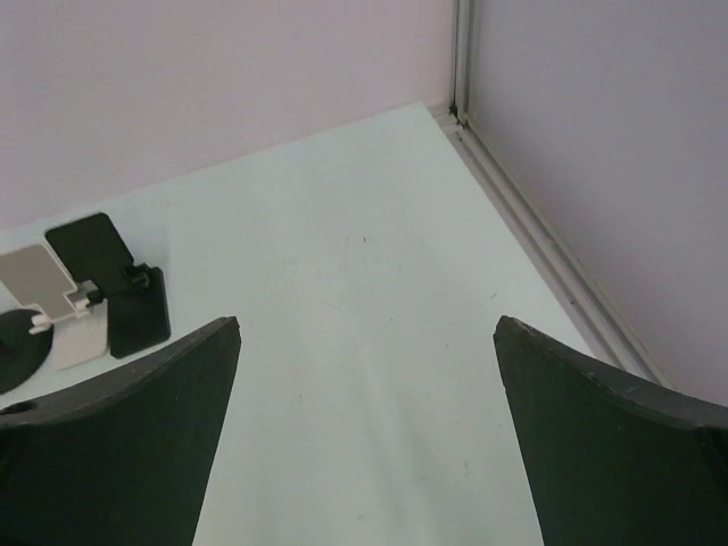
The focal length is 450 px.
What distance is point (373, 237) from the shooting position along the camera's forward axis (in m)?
0.568

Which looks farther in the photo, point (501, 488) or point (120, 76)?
point (120, 76)

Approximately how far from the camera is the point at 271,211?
61.4cm

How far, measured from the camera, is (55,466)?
0.210 feet

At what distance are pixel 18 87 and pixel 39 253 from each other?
218 mm

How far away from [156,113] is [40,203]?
23.0 centimetres

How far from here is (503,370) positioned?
0.471 feet

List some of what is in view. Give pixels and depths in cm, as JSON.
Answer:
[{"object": "metal rail", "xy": [546, 243], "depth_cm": 57.0}, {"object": "black folding stand", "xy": [112, 283], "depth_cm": 50.6}, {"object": "white folding stand", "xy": [46, 298], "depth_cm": 49.5}]

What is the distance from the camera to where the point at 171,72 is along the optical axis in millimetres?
561

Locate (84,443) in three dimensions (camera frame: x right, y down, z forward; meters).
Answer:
(-0.046, 0.027, 0.071)

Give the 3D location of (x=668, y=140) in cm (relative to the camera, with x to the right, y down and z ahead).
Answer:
(25.3, -11.5, 37.2)

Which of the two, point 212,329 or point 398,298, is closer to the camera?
point 212,329

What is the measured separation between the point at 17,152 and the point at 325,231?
0.420 m

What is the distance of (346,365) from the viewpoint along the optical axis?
0.473 meters

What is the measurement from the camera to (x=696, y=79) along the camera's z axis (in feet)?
1.084

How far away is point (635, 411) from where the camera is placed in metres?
0.072

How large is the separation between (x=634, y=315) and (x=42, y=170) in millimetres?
778
